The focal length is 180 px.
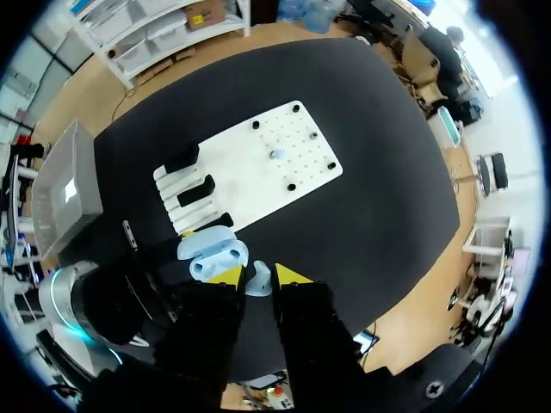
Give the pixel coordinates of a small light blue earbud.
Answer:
[258, 278]

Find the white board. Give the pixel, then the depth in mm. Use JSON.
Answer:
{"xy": [250, 163], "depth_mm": 286}

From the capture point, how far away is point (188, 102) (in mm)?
297

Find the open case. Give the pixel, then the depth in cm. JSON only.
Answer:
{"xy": [214, 255], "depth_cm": 13.2}

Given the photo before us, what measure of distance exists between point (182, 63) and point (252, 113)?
1.48 metres

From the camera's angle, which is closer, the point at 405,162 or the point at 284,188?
the point at 284,188

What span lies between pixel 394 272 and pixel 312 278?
0.20m

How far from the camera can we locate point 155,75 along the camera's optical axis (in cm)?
109.1

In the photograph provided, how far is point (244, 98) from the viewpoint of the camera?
0.30 meters

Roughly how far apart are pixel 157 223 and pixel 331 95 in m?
0.41

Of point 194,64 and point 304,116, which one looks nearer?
point 304,116

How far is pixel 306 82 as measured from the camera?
0.31 m

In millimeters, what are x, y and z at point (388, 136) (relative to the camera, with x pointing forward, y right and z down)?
(311, 268, -140)

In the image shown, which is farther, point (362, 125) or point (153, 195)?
point (362, 125)

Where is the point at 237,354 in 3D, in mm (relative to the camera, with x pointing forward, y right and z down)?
(263, -55, 305)

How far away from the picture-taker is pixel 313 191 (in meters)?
0.29

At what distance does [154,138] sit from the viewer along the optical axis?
289mm

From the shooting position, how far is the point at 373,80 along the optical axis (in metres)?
0.32

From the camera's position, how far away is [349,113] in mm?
309

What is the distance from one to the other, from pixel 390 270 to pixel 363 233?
11.6 cm
